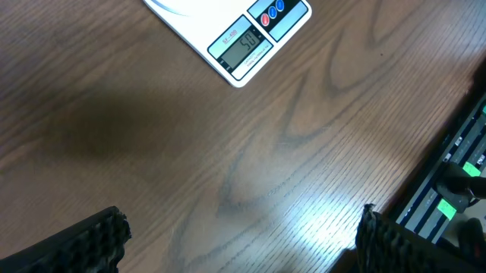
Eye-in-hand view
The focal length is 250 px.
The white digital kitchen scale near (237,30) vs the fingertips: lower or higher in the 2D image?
higher
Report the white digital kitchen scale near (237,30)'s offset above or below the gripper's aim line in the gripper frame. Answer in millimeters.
56 millimeters up
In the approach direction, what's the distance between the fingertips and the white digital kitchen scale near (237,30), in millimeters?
~262 millimeters
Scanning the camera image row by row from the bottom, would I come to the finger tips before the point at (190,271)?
no
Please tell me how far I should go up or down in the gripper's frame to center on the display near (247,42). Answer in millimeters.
43 millimeters up
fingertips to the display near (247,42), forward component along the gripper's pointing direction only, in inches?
~10.1 inches
